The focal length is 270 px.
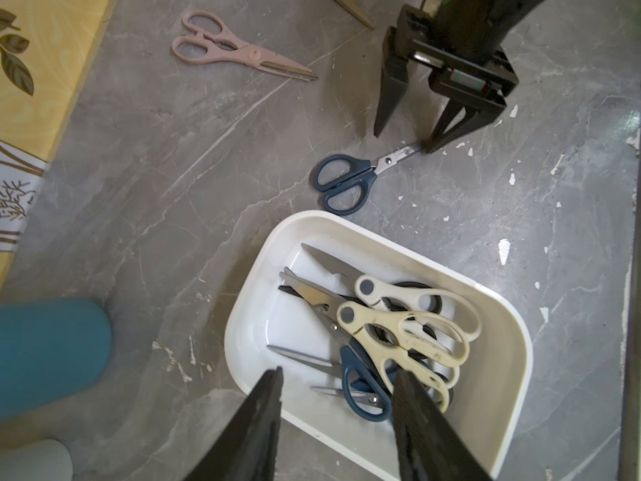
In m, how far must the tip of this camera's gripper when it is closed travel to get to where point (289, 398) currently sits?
0.181

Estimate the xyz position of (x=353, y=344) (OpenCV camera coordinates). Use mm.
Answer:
(34, 97, 269)

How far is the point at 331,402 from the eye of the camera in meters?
0.275

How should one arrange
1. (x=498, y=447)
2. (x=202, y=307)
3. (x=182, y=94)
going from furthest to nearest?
(x=182, y=94) → (x=202, y=307) → (x=498, y=447)

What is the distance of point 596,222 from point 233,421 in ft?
1.259

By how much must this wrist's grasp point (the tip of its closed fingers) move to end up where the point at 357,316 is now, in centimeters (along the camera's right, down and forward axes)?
(3.2, 2.2, 16.8)

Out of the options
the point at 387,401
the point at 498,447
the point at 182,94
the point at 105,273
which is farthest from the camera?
the point at 182,94

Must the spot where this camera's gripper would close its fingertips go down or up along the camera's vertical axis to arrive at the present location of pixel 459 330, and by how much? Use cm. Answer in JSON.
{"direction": "down", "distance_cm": 2.8}

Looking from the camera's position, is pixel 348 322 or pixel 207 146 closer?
pixel 348 322

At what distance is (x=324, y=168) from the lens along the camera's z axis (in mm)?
321

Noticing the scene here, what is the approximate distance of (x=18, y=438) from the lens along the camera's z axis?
0.321 meters

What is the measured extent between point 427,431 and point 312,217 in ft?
0.644

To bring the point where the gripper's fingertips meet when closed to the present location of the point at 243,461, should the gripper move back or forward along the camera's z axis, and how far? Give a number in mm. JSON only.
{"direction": "back", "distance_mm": 34}

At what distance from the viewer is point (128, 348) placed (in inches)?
12.61

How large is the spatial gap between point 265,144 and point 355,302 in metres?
0.210

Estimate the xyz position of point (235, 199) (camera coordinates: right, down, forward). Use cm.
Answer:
(-10.2, -4.7, 33.0)

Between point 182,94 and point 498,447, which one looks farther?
point 182,94

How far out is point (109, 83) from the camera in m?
0.381

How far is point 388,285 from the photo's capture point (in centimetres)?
27.7

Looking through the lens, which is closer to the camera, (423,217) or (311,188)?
(423,217)

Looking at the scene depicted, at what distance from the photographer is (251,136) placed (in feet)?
1.113

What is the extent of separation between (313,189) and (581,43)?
1.200 feet

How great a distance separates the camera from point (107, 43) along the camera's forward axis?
39.2 cm

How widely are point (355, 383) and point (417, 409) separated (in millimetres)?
222

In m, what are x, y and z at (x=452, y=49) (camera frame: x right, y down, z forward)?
(0.102, -0.137, 0.197)

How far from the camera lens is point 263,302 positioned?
0.289m

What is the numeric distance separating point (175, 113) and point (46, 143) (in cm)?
18.5
